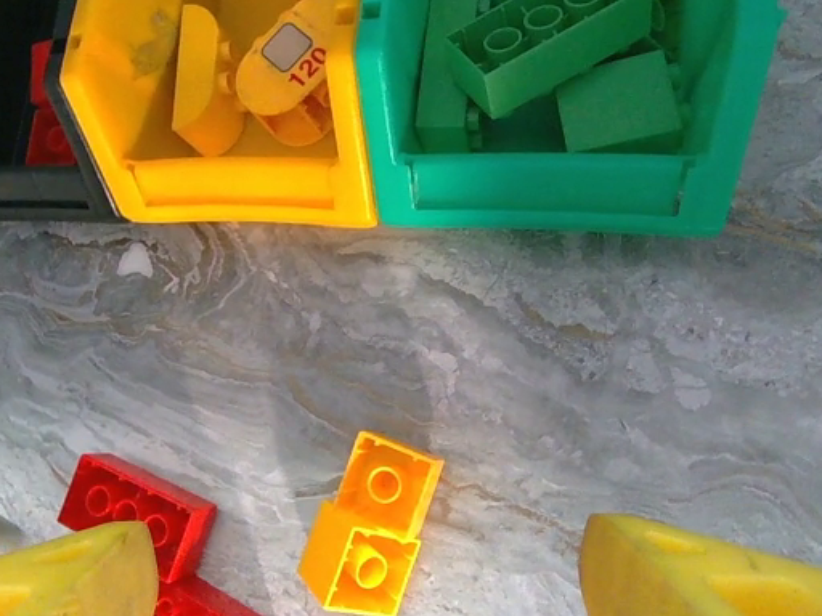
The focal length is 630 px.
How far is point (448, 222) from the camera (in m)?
0.24
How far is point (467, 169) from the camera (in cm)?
22.2
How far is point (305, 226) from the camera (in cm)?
29.0
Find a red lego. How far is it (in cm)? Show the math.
Position in the image: (111, 488)
Endpoints: (70, 486), (202, 549)
Size in the image = sqrt((202 - 70)^2 + (549 - 486)^2) = 146 px
True size: about 6.7 cm
Distance = focal length * true size / size in the image = 630 * 6.7 / 146 = 28.9 cm
